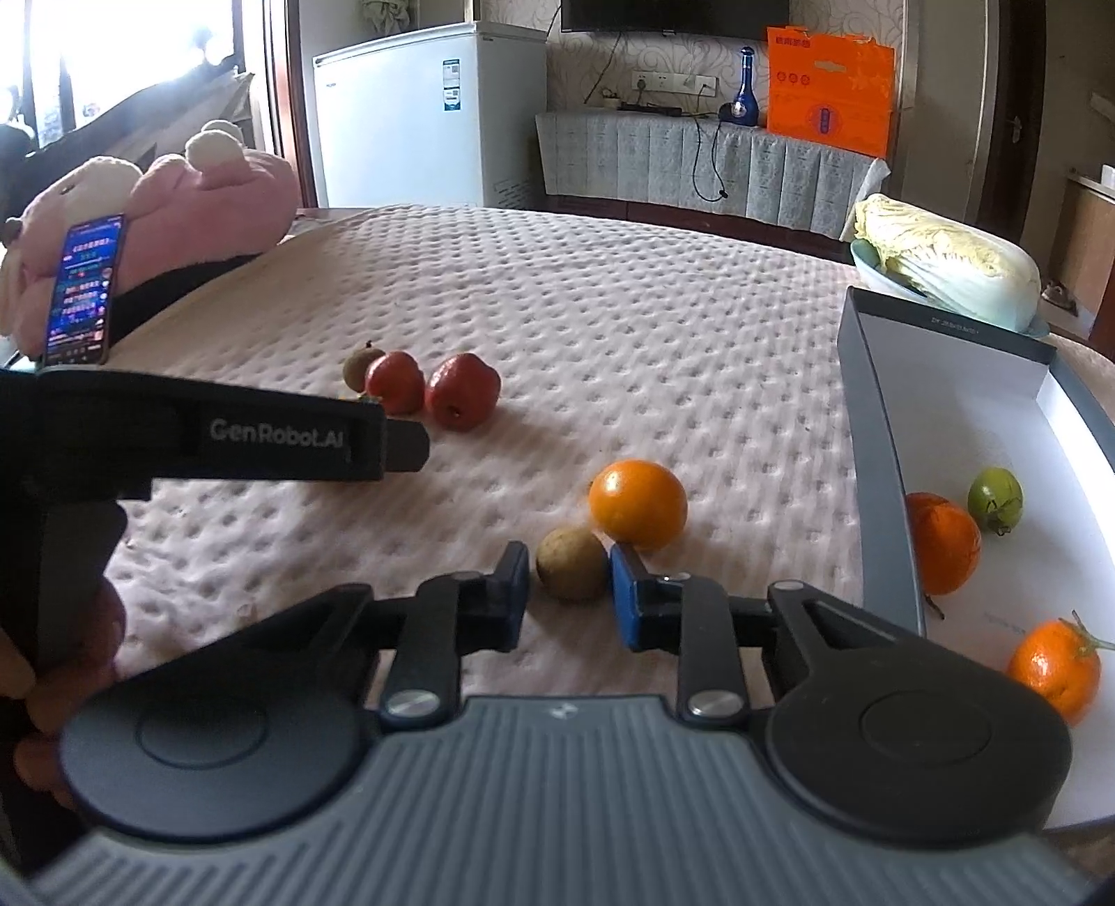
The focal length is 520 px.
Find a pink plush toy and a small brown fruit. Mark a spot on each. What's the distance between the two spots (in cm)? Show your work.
Pink plush toy: pixel (175, 203), depth ≈ 36.3 cm
Small brown fruit: pixel (572, 563), depth ≈ 14.8 cm
Offset across the image ≈ 46.9 cm
Depth offset = 36.3 − 14.8 = 21.5 cm
Straight-line distance = √(offset across the image² + depth offset²) = √(46.9² + 21.5²) = 51.6 cm
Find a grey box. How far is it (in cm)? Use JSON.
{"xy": [880, 488], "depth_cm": 16.4}
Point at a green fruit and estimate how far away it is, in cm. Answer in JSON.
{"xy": [995, 492], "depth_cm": 16.0}
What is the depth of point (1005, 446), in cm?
21.8
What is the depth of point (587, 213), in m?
1.820
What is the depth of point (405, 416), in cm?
24.7
